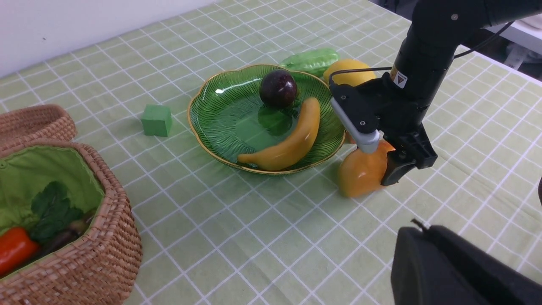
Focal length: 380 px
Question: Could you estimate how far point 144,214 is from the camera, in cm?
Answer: 48.6

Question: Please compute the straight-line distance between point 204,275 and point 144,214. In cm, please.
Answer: 11.5

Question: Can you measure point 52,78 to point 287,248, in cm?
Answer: 49.8

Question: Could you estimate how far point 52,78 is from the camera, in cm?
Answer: 65.2

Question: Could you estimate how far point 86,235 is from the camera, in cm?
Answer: 32.8

